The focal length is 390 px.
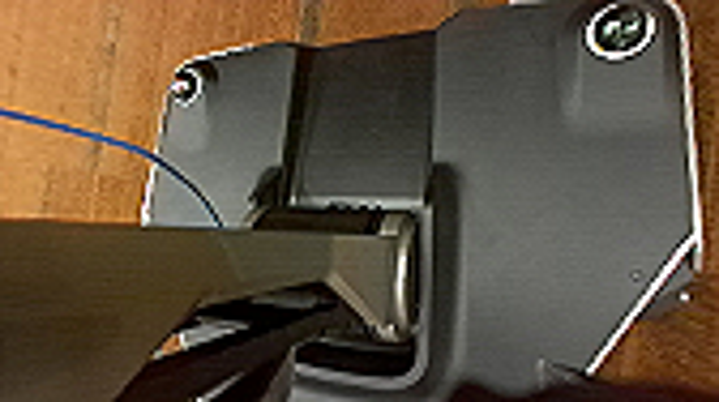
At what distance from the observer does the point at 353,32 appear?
2.524 ft

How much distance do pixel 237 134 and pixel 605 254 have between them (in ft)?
1.456

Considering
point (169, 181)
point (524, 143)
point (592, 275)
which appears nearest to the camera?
point (592, 275)

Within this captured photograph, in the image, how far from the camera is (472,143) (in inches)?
15.72

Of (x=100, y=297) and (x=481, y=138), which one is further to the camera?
(x=481, y=138)

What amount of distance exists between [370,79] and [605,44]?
10.17 inches

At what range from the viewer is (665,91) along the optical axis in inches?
13.76

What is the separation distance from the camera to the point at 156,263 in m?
0.137

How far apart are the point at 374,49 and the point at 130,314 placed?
465mm

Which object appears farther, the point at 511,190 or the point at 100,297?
the point at 511,190

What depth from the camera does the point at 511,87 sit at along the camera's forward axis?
1.302 ft

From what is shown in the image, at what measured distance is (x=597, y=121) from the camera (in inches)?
14.44

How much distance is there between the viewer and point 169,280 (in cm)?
14.1

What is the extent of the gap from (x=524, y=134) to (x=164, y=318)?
35.8 cm

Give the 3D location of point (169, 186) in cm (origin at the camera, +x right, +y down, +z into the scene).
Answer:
(-27.3, -2.1, 55.5)

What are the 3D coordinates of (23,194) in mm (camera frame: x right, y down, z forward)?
(-972, -18, 1118)

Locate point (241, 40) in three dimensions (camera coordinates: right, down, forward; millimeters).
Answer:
(-263, -361, 869)

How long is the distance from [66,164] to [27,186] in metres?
0.163

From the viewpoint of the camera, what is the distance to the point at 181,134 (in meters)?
0.557

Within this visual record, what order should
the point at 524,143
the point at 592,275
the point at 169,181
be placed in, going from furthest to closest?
1. the point at 169,181
2. the point at 524,143
3. the point at 592,275

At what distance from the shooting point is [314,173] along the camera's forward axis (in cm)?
51.2

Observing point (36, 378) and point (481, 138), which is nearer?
point (36, 378)

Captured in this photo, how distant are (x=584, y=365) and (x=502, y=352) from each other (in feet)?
0.218
